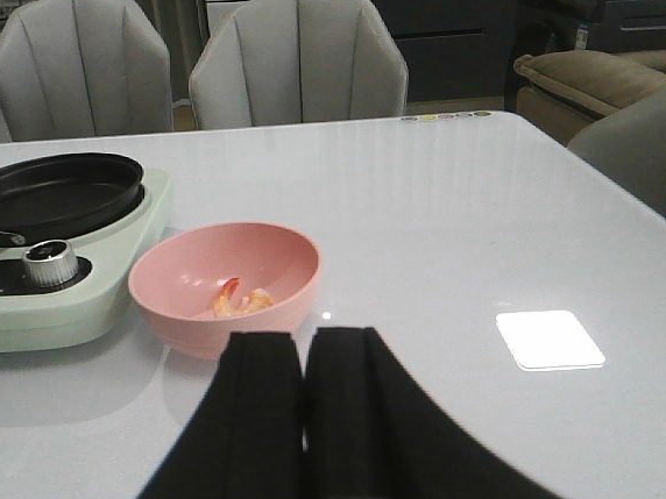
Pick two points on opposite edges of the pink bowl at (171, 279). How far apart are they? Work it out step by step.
Physical span ≈ 12.5 cm
Edge pixels: (145, 314), (319, 253)
Span in pixels = √((319 − 145)² + (314 − 253)²) = 184 px
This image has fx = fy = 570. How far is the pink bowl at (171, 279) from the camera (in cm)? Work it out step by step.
Distance = focal length × physical span ÷ span in pixels = 570 × 12.5 ÷ 184 = 38.7 cm
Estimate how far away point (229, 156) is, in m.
0.781
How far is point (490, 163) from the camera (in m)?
0.694
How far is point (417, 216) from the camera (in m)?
0.578
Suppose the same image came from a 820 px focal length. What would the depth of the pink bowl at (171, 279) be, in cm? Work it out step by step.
Distance = focal length × physical span ÷ span in pixels = 820 × 12.5 ÷ 184 = 55.7 cm
